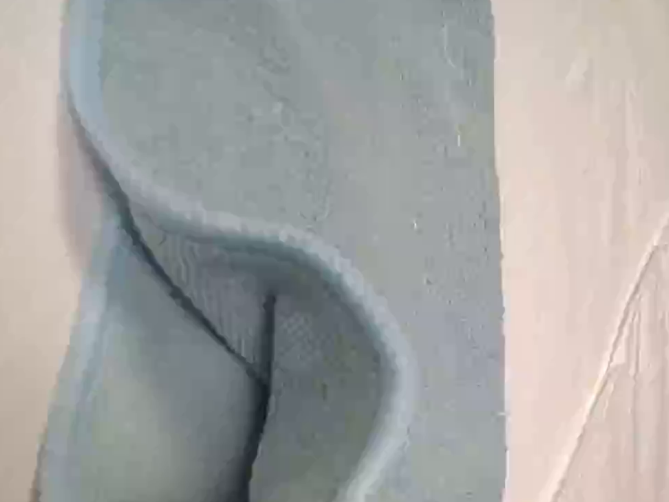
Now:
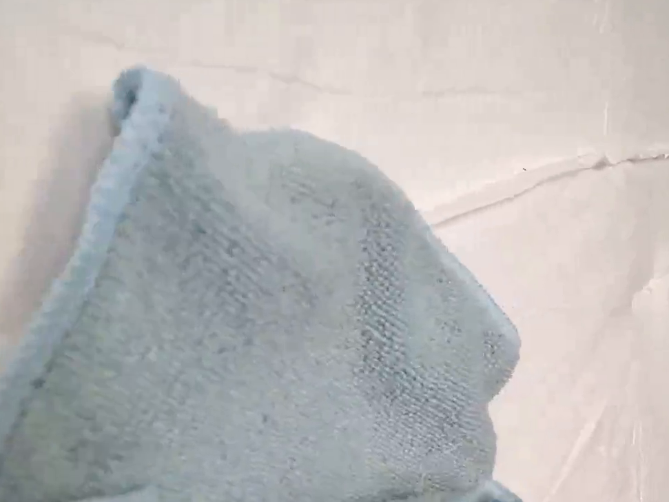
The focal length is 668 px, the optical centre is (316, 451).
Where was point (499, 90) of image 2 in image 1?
out of view
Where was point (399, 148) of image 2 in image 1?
out of view
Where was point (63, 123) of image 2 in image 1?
out of view
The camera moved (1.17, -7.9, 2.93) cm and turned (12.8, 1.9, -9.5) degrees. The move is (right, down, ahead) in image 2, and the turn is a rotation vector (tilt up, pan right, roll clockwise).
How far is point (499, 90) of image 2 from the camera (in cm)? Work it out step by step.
Match in image 1: out of view, so can't triangulate
Depth by eye: about 22.0 cm
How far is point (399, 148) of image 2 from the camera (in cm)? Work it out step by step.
Match in image 1: out of view, so can't triangulate
Depth by eye: about 17.4 cm
